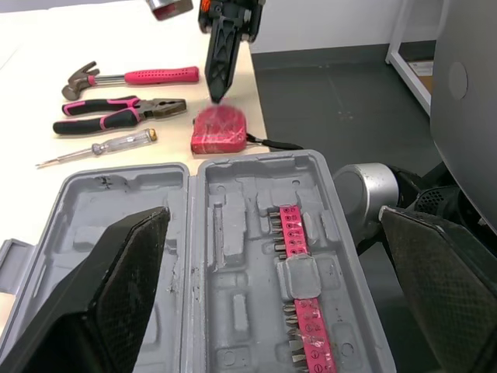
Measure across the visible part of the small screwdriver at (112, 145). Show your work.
Actual span: about 13.2 cm
Edge pixels: (37, 166), (156, 134)
Apparent span = sqrt((156 - 37)^2 + (166 - 134)^2) = 123 px
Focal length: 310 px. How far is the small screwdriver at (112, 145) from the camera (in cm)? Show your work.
Depth = focal length * actual span / apparent span = 310 * 13.2 / 123 = 33.3 cm
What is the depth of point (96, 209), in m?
0.28
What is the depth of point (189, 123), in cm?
36.2
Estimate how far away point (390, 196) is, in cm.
33.7
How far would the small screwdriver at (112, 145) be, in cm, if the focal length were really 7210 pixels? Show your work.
Depth = focal length * actual span / apparent span = 7210 * 13.2 / 123 = 773.8 cm
